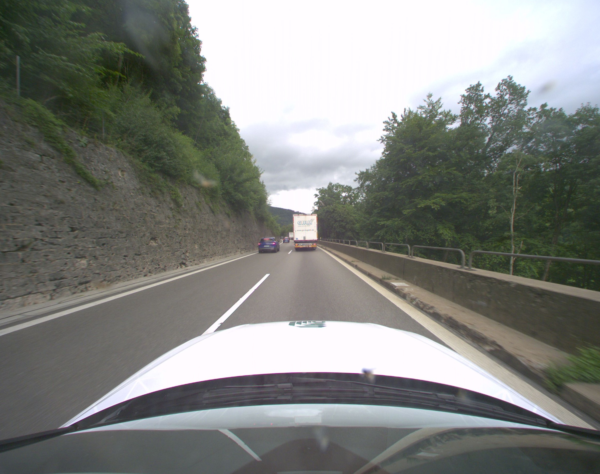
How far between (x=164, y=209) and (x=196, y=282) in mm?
5327

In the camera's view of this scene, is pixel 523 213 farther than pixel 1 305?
Yes

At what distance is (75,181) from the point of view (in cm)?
685

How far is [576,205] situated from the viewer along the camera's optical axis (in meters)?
24.6

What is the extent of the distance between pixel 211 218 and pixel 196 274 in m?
7.62

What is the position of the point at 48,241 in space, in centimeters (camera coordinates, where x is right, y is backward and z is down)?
(-651, -571, 13)

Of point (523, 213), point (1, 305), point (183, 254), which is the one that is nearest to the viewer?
point (1, 305)

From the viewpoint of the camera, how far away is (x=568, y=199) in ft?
83.5

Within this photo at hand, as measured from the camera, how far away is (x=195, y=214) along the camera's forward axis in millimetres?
14017

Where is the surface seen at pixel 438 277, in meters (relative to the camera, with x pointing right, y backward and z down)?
(3.14, -5.26, 0.97)

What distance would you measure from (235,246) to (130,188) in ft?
37.5

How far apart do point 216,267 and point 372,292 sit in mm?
8625

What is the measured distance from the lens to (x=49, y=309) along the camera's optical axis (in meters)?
5.02

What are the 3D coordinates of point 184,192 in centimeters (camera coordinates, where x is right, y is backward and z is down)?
(-721, -1352, -255)

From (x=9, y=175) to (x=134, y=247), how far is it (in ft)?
12.1

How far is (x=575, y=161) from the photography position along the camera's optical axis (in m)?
20.7

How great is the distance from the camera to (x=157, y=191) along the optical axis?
10.6 meters

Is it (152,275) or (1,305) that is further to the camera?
(152,275)

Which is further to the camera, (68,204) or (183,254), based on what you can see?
(183,254)

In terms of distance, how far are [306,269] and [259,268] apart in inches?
93.2

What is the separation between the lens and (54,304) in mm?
5318

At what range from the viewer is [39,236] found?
5535 mm

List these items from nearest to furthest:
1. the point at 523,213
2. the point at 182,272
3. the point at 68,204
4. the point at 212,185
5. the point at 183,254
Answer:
the point at 68,204
the point at 182,272
the point at 183,254
the point at 212,185
the point at 523,213
